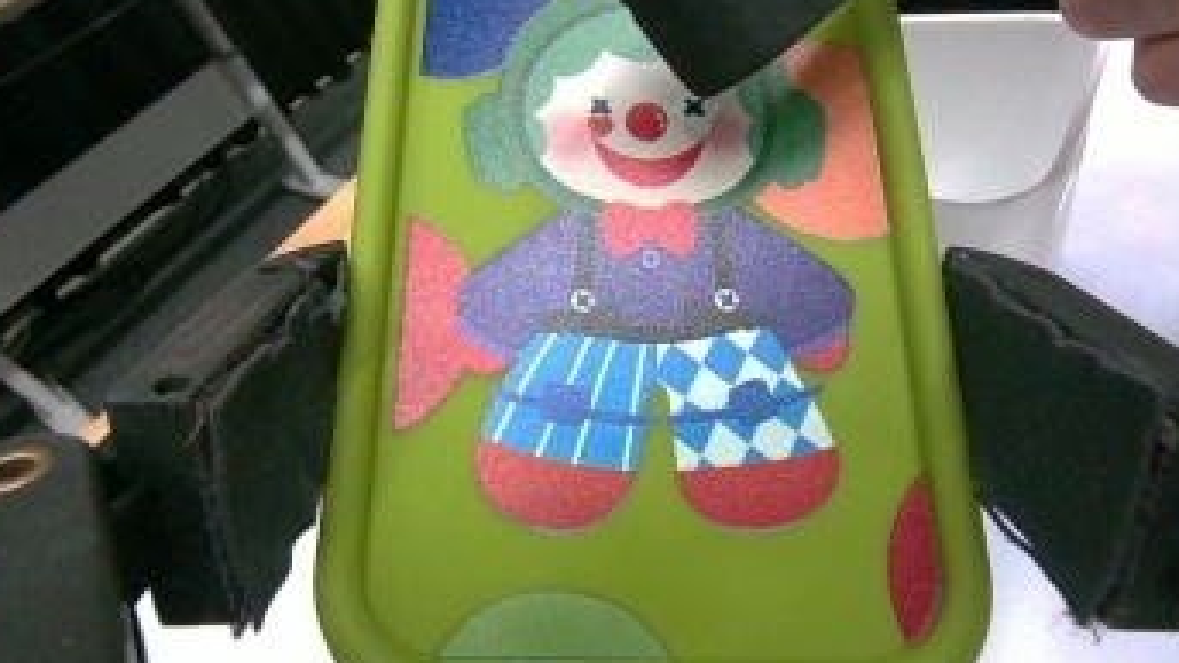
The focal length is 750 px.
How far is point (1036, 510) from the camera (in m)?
0.071
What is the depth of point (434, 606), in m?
0.076
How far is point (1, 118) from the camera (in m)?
1.580
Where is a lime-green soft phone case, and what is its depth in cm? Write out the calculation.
Pixel: (647, 479)
Opposite edges: (352, 264), (936, 264)
Span in pixels = 936 - 352 = 584 px
Actual span ≈ 6.8 cm
Distance from the camera = focal length × actual span / span in pixels = 750 × 6.8 / 584 = 8.7 cm
